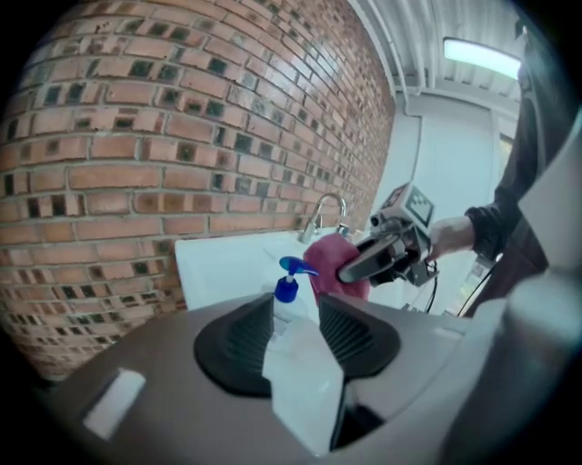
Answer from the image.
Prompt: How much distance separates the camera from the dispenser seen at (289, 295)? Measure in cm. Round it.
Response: About 16 cm.

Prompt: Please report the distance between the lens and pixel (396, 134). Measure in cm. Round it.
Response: About 123 cm.

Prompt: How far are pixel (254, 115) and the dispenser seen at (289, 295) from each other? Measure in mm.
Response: About 454 mm.

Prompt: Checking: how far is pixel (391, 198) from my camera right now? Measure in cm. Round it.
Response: About 21 cm.

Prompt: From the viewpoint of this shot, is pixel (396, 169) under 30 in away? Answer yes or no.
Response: No.

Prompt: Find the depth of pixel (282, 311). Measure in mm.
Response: About 155 mm.

